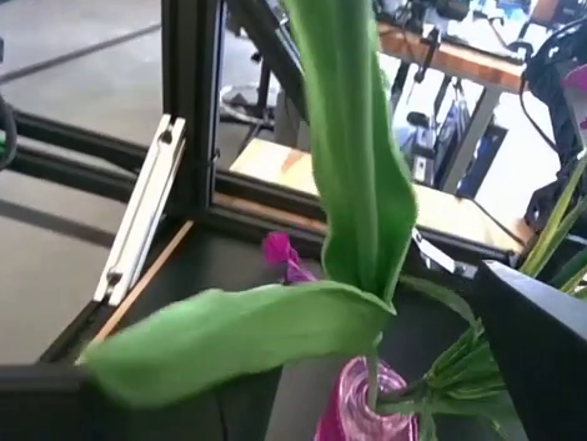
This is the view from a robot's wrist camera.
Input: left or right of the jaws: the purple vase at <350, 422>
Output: Left, that's it.
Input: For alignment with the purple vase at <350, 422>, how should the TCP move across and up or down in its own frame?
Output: The gripper should go 0.5 inches left and 4.8 inches down.
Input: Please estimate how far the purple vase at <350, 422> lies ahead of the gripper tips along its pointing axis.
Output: 2.5 inches ahead.
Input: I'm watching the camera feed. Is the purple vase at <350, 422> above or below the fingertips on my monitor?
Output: In the picture, the purple vase at <350, 422> is below the fingertips.
